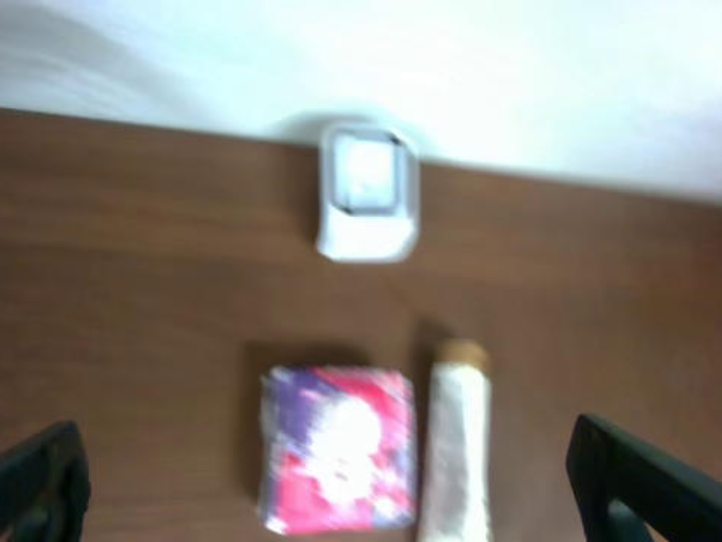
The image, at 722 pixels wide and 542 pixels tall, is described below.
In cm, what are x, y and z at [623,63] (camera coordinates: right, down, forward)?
(24.8, -19.6, 47.6)

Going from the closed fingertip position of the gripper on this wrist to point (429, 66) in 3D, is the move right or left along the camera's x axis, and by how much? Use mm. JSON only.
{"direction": "right", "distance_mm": 72}

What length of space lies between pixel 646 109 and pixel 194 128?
1.628 feet

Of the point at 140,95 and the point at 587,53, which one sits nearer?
the point at 587,53

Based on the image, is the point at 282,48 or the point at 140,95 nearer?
the point at 282,48

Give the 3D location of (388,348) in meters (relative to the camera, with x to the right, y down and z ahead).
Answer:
(0.028, 0.082, 0.521)

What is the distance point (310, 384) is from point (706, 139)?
1.769 feet

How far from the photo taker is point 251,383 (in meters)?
0.475

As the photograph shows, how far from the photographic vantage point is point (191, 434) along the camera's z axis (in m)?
0.446

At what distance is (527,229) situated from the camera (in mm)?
613

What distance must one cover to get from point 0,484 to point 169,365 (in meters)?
0.419

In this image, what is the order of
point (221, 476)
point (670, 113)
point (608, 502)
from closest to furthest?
point (608, 502), point (221, 476), point (670, 113)

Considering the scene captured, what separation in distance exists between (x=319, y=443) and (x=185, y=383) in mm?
147

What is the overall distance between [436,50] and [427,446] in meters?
0.379

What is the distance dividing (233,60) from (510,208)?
366mm

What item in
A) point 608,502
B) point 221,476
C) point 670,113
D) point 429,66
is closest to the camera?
point 608,502

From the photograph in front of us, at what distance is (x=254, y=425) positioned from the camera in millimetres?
463

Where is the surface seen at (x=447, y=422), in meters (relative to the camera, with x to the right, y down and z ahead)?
(0.084, 0.148, 0.483)

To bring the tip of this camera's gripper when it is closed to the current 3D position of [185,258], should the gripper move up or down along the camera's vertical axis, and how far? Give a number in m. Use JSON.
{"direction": "up", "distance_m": 0.047}

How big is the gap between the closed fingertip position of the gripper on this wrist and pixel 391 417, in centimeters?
35.6

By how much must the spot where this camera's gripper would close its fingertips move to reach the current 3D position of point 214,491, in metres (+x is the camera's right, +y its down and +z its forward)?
(-0.127, 0.167, 0.340)

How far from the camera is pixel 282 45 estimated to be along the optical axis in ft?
1.450

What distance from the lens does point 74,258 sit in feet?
1.544

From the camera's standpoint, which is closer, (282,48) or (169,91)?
(282,48)

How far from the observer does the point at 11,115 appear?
501 mm

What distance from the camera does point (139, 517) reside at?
0.414 meters

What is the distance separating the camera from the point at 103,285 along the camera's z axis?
0.469 meters
